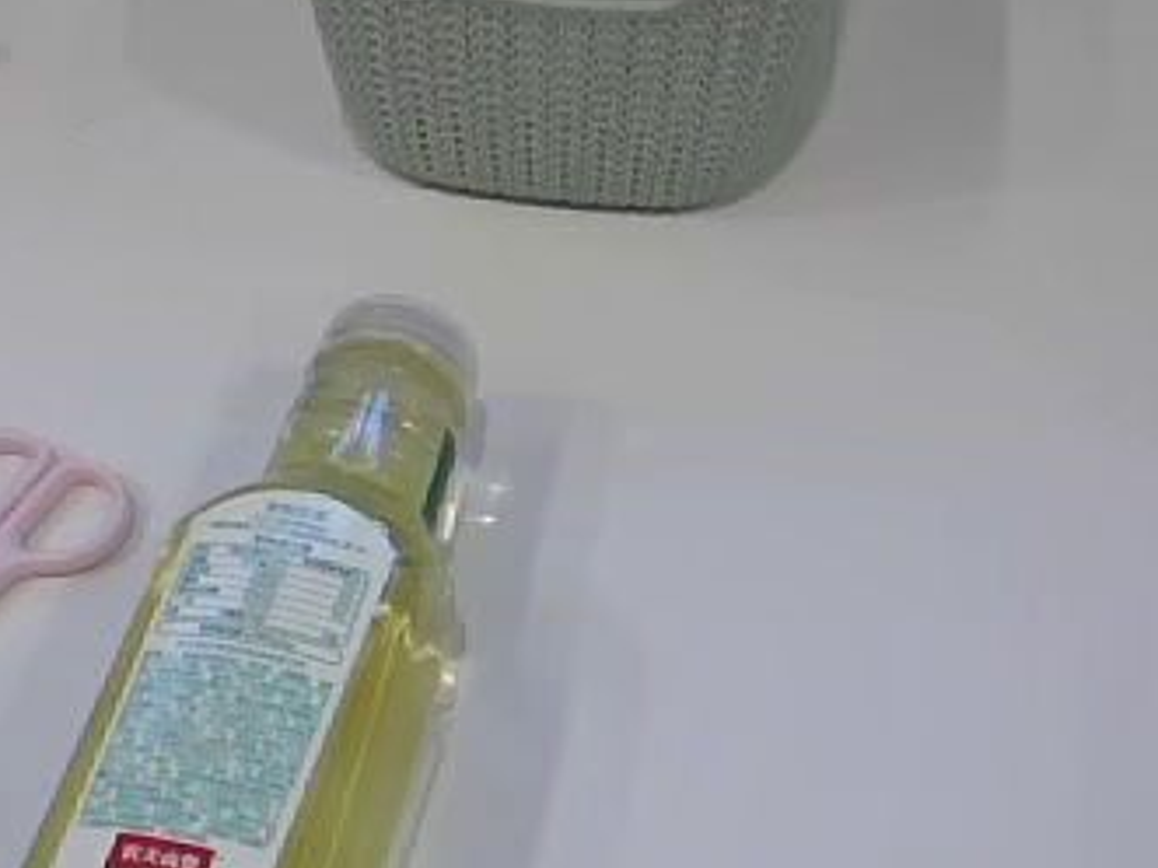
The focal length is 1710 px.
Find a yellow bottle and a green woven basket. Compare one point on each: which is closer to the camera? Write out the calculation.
Yellow bottle: pixel (267, 750), depth ~ 31.7 cm
Green woven basket: pixel (579, 19), depth ~ 43.8 cm
Depths: 31.7 < 43.8
Closer: yellow bottle
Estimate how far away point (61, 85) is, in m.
0.535
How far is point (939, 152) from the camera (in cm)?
52.4
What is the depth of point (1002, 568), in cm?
42.6
